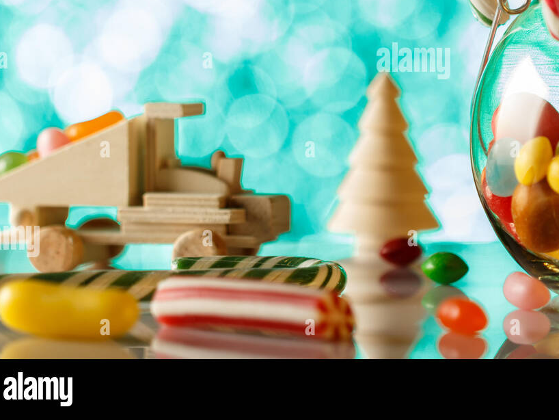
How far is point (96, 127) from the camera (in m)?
0.544
